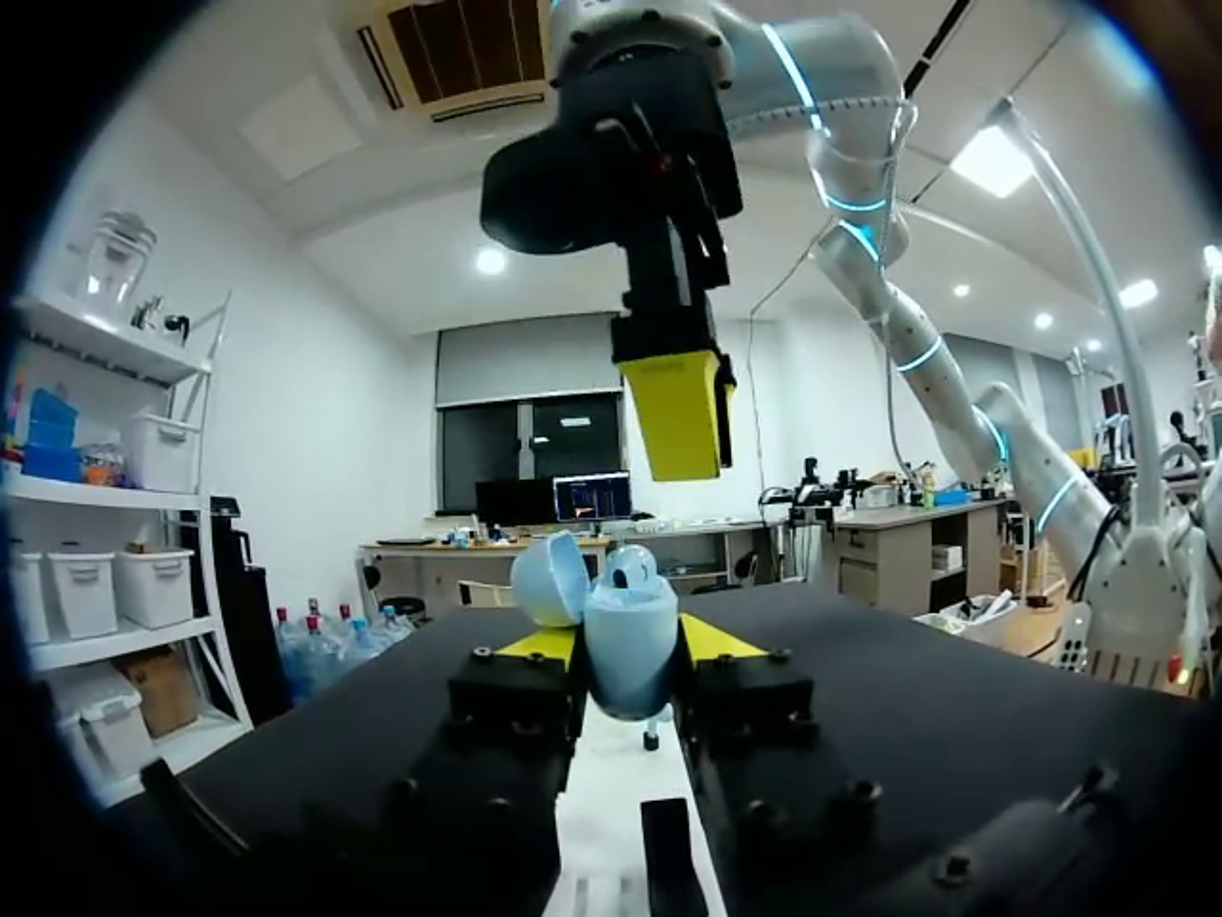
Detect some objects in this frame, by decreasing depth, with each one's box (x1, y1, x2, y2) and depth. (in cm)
computer monitor: [554, 472, 632, 522], 273.2 cm
computer monitor: [475, 478, 558, 525], 272.2 cm
grey desk: [823, 501, 1004, 615], 152.5 cm
plastic water bottle: [382, 604, 414, 644], 146.4 cm
plastic water bottle: [340, 619, 386, 672], 124.8 cm
plastic water bottle: [302, 615, 340, 695], 114.3 cm

